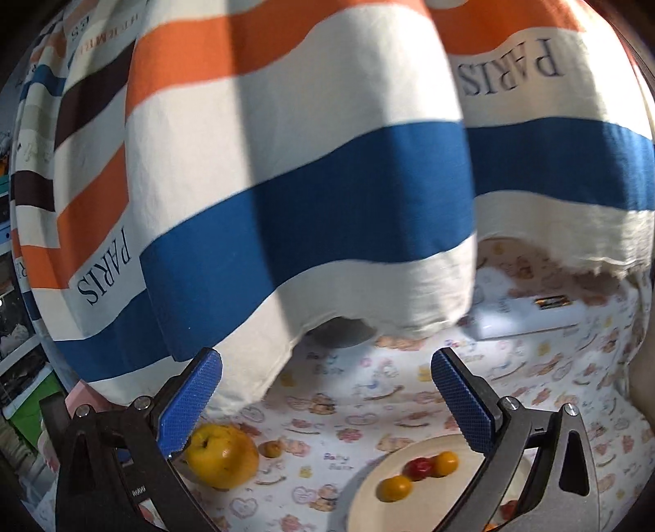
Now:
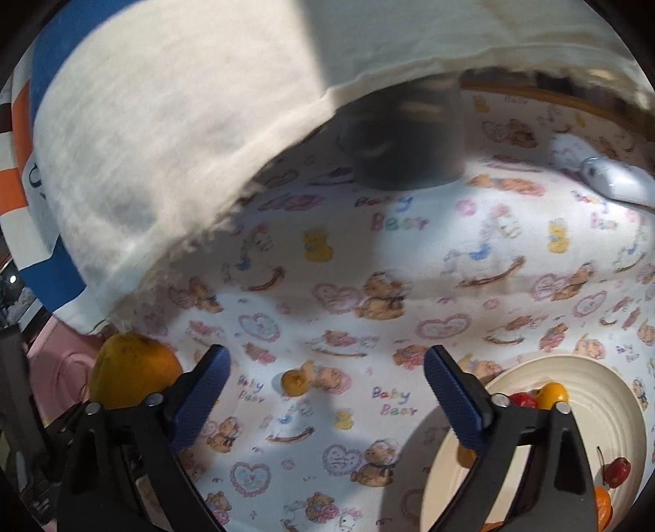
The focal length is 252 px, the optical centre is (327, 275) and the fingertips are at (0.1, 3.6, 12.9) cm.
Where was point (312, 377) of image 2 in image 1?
[285, 446]
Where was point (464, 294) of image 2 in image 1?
[369, 403]
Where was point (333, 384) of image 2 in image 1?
[298, 451]
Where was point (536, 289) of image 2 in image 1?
[418, 399]
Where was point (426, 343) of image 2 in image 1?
[354, 427]
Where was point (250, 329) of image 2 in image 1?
[245, 415]
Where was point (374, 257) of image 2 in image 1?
[316, 386]
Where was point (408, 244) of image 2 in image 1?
[333, 381]
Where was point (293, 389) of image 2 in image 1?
[272, 453]
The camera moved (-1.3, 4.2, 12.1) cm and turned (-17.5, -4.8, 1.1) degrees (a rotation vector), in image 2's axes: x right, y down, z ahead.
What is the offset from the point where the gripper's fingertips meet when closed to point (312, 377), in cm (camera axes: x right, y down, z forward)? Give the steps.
Match in image 1: (285, 446)
Lens distortion: too large to triangulate
Estimated depth ≈ 20.8 cm
Right of the camera ≈ -1.3 cm
Down from the camera ≈ 8.9 cm
Offset = (right, down, depth) - fingertips = (-1.3, 8.9, 20.8) - (0.1, 3.6, 12.9) = (-1.4, 5.3, 7.9) cm
If I closed now, would that point be between the fingertips? no
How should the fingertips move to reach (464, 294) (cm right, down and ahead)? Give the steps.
Match in image 1: (369, 403)
Lens distortion: too large to triangulate
Estimated depth ≈ 12.4 cm
Right of the camera ≈ 7.5 cm
Down from the camera ≈ 1.0 cm
Offset = (right, down, depth) - fingertips = (7.5, 1.0, 12.4) - (0.1, 3.6, 12.9) = (7.4, -2.6, -0.5) cm
If I closed now, would that point be between the fingertips? no
